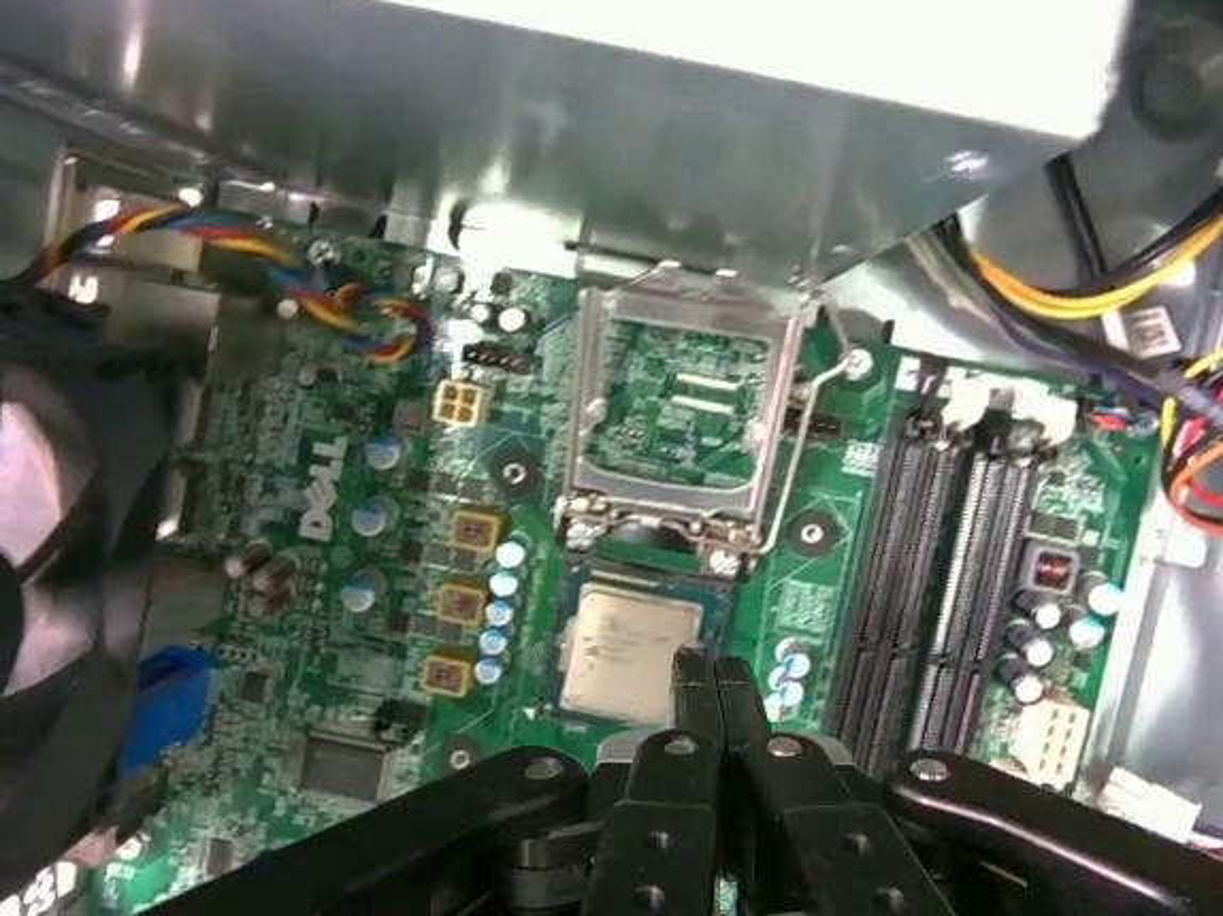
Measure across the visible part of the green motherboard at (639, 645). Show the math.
Real size ≈ 21.1 cm
Opposite edges: (225, 574), (1086, 723)
Size in the image = √((1086 - 225)² + (723 - 574)²) = 874 px
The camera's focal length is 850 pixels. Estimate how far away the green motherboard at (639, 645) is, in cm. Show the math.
Depth = focal length · real size / size in the image = 850 · 21.1 / 874 = 20.5 cm
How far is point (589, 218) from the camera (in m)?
0.17
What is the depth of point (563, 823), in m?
0.10
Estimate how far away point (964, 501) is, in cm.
20.6
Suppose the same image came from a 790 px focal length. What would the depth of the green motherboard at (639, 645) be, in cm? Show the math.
Depth = focal length · real size / size in the image = 790 · 21.1 / 874 = 19.1 cm
